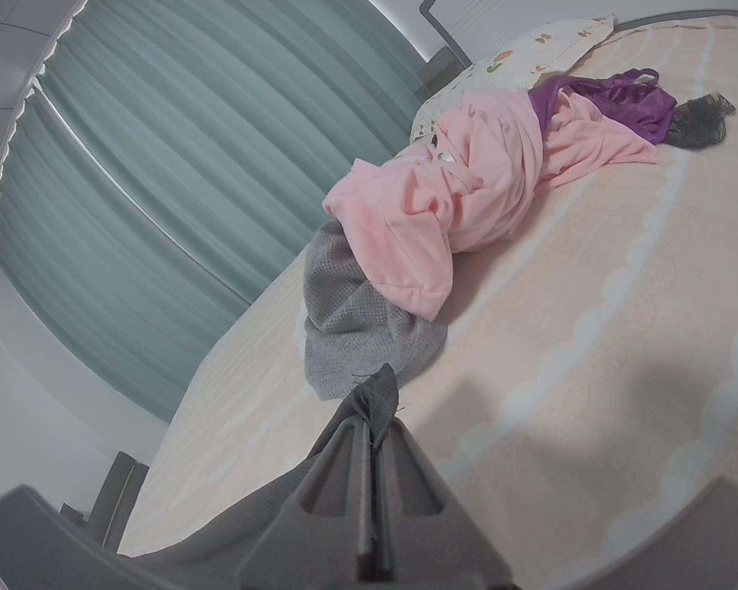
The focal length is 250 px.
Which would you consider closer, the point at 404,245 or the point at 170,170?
the point at 404,245

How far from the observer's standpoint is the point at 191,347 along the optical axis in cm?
151.4

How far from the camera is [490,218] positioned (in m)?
0.158

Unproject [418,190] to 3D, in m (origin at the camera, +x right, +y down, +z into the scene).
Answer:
(0.030, -0.063, 0.145)

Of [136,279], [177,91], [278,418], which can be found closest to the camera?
[278,418]

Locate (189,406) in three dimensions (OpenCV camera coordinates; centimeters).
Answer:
(-63.1, 39.3, 72.5)

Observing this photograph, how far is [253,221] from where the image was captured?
1266 millimetres

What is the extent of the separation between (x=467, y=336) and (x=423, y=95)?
5.044ft

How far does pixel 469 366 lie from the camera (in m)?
0.147

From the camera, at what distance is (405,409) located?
0.520 feet

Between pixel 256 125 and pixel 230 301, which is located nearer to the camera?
pixel 256 125

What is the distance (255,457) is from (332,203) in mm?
274

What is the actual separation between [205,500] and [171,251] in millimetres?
1464

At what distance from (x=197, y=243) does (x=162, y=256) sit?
259 millimetres

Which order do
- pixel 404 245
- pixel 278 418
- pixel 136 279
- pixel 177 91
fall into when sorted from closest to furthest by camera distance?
pixel 404 245
pixel 278 418
pixel 177 91
pixel 136 279

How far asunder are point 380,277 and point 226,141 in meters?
1.402

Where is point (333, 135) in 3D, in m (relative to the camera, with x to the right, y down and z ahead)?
(-0.184, -0.830, 1.172)

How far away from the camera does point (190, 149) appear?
103.0 cm

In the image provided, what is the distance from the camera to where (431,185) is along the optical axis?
5.70 inches

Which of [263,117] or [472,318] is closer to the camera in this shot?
[472,318]

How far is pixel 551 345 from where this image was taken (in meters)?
0.116

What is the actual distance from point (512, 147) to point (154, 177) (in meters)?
1.644

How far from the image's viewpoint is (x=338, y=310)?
0.194m
